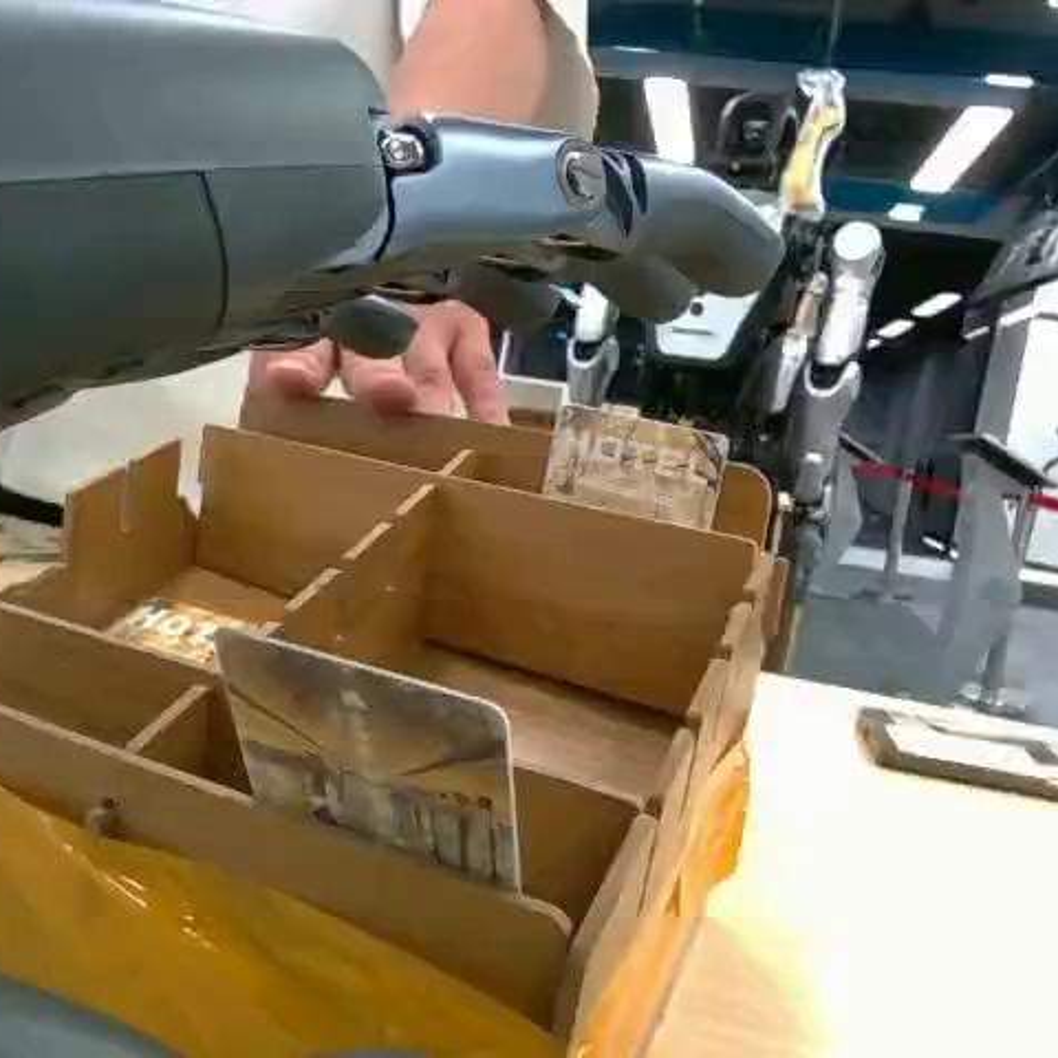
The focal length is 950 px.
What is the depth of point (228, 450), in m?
0.324
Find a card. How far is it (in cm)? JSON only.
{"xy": [633, 463], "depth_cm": 29.9}
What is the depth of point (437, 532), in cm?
29.4
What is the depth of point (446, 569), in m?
0.296
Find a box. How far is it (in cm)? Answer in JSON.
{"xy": [580, 611], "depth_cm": 28.3}
